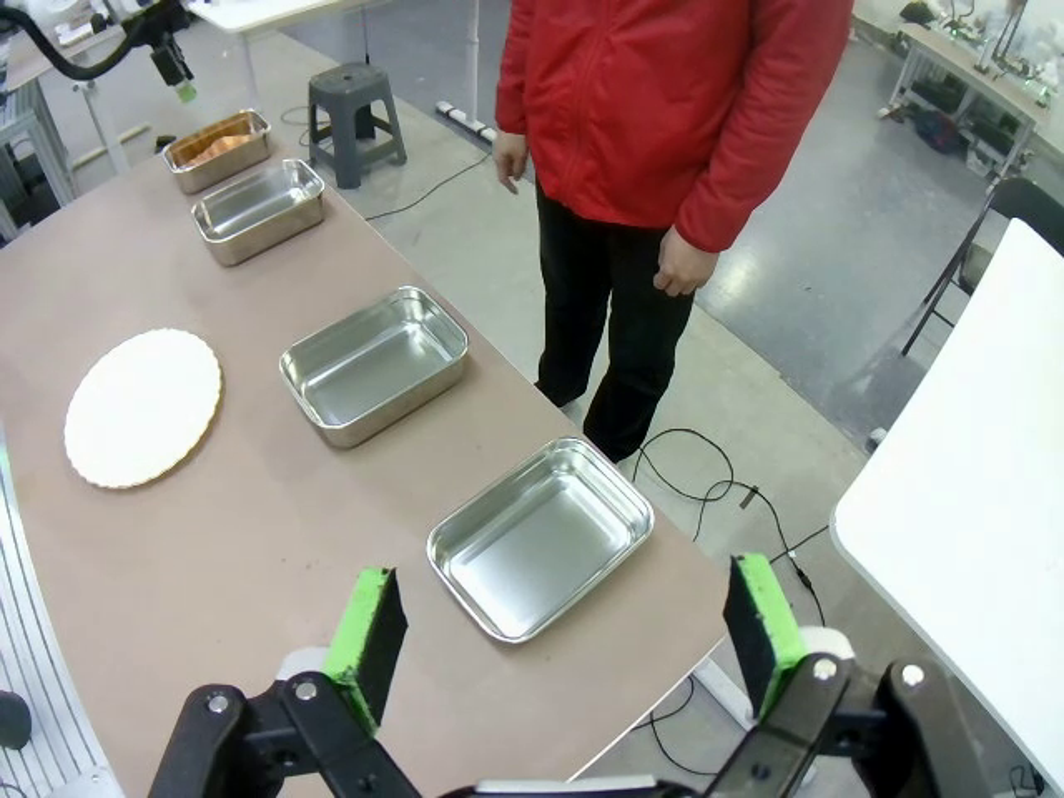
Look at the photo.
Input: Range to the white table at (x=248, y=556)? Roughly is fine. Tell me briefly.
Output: Roughly 0.53 m from the viewpoint.
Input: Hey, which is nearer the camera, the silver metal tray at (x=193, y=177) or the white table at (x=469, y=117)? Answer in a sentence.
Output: The silver metal tray sits closer.
